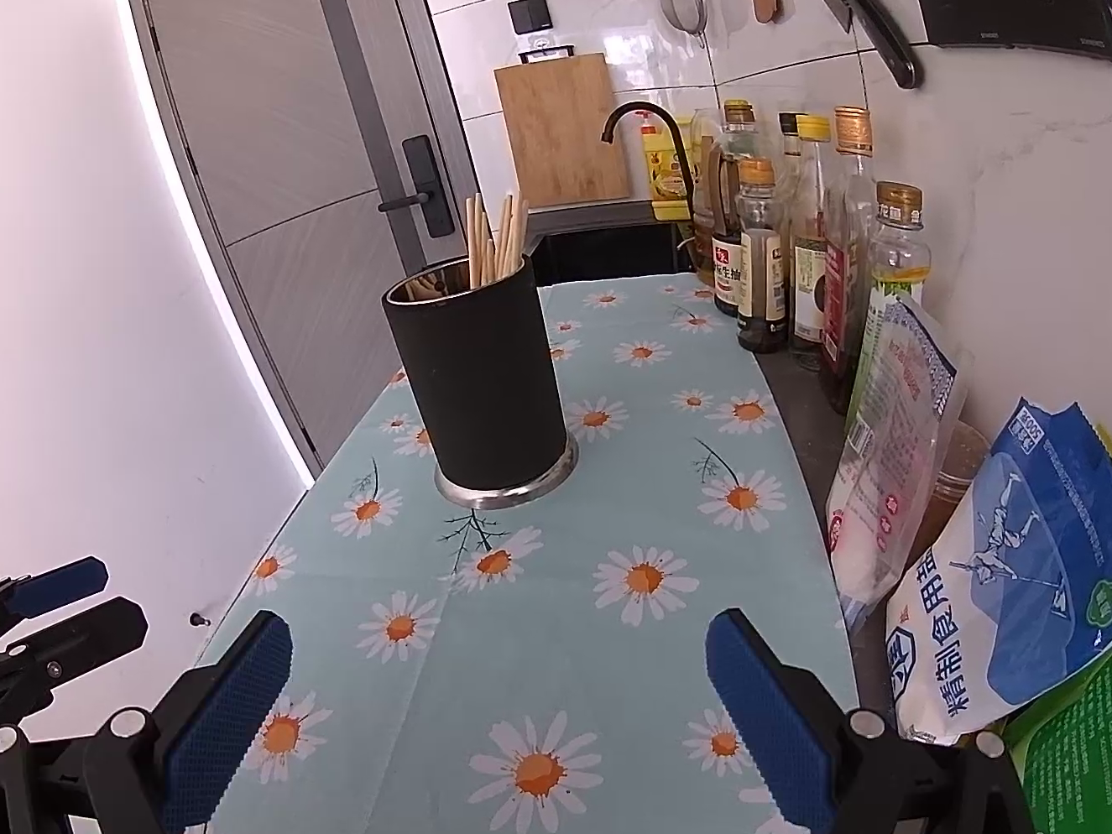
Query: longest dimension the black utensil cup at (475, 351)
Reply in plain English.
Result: The physical length of the black utensil cup at (475, 351) comes to roughly 7.6 inches.
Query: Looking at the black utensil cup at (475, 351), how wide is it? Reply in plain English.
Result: The width of the black utensil cup at (475, 351) is 3.9 inches.
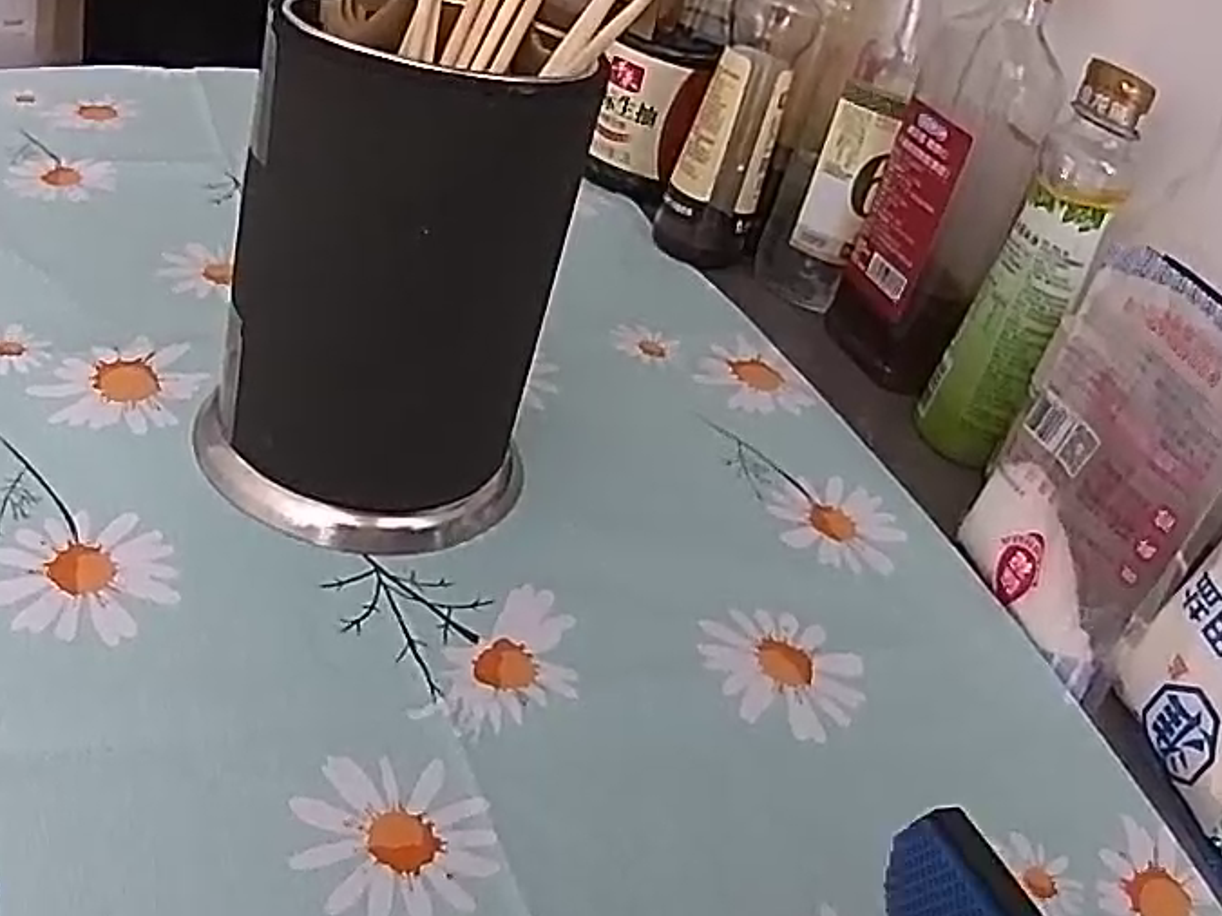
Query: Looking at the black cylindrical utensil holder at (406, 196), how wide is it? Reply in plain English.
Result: The width of the black cylindrical utensil holder at (406, 196) is 3.9 inches.
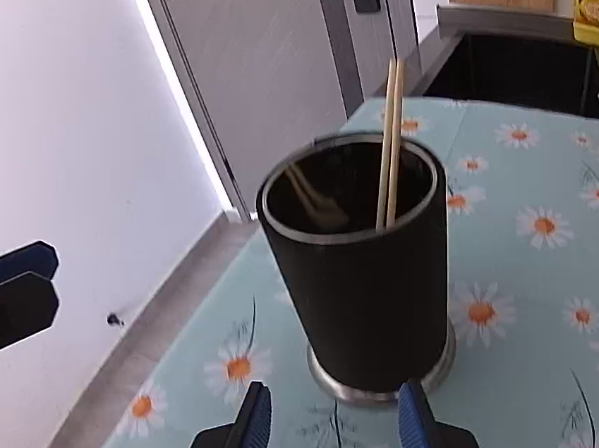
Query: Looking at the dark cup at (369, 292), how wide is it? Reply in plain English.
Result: The width of the dark cup at (369, 292) is 3.7 inches.
